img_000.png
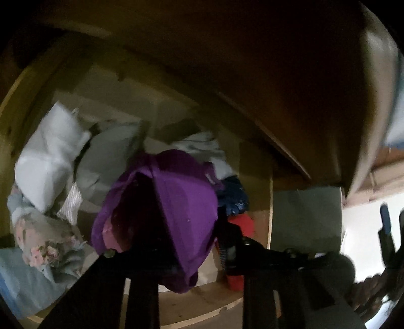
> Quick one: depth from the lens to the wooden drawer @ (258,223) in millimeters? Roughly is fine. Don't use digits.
Two hundred fifty-eight millimetres
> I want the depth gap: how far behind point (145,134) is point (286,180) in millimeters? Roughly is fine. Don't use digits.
Eighty-seven millimetres
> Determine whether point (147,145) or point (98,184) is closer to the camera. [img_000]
Point (98,184)
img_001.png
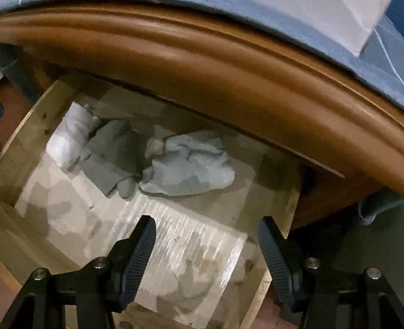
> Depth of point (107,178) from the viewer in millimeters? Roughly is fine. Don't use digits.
Two hundred sixty-five millimetres
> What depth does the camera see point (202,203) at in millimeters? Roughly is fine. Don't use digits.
Two hundred eighty millimetres
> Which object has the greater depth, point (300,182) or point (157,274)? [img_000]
Point (300,182)
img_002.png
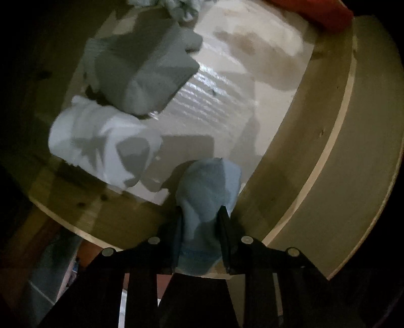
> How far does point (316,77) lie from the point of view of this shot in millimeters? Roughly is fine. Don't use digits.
One hundred one millimetres
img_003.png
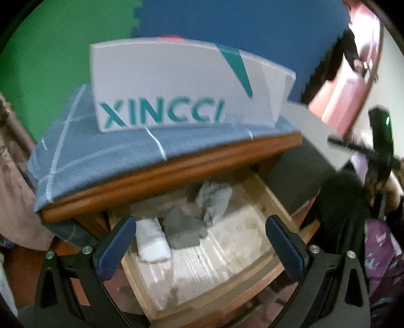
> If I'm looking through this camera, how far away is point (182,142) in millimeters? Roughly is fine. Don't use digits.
One hundred seventy-four millimetres
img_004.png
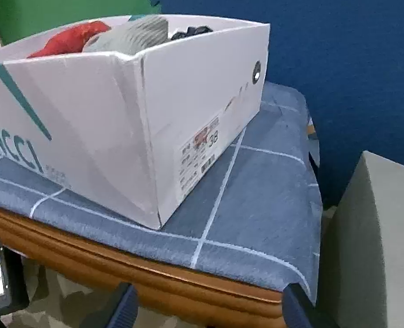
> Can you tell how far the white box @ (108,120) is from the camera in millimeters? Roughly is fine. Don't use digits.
One hundred thirty-nine millimetres
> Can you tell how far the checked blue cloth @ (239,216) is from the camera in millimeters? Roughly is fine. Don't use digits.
One hundred eighty-six millimetres
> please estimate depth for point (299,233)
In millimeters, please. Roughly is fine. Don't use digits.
One hundred seventy-eight millimetres
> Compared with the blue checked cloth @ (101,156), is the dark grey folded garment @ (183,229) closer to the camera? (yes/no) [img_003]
No
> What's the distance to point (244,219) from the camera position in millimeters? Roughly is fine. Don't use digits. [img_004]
One hundred eighty-four millimetres
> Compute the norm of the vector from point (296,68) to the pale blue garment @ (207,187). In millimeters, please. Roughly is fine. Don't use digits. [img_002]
One hundred forty-two millimetres
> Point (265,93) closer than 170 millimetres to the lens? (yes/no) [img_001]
Yes
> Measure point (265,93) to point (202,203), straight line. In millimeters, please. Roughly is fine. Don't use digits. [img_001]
Two hundred thirteen millimetres
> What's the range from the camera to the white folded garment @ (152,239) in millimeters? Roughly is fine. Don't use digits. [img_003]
Two hundred sixty-seven millimetres
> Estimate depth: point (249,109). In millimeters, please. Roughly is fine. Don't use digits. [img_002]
One hundred seventeen millimetres
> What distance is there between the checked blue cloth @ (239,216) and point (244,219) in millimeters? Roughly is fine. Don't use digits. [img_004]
Four millimetres
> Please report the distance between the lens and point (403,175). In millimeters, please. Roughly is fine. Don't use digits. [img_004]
Three hundred four millimetres
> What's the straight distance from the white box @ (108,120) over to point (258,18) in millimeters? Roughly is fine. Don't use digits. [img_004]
Three hundred ninety-five millimetres
